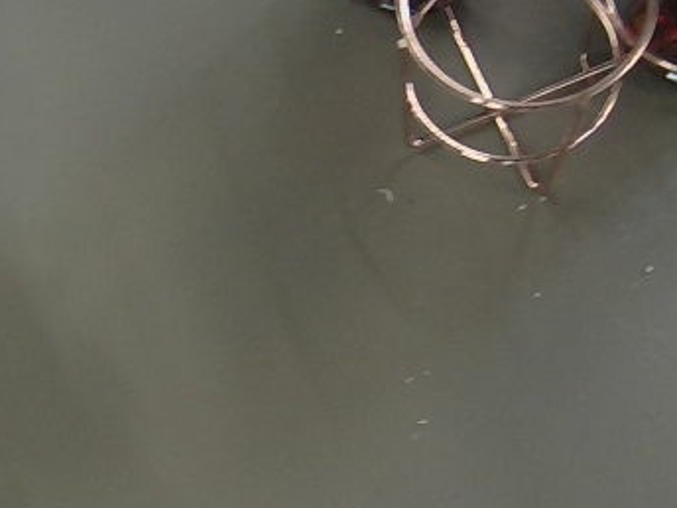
What's the depth of the surface at 469,117 in this frame (m)? Reply in plain English.
=> I'd estimate 0.435 meters.
Is the surface at 471,262 more than 0.7 meters from where the picture was taken?
=> No.
Give the depth of the surface at 300,0 relative to the camera. Give it in m. Reply in plain English.
=> Estimated at 0.455 meters.
From the camera, how far is the surface at 4,493 (m)? Reply in plain English.
=> It's roughly 0.413 meters from the lens.
How far are the surface at 300,0 and the surface at 359,87 from each other (m)? Reply in plain English.
=> Somewhere around 0.055 meters.
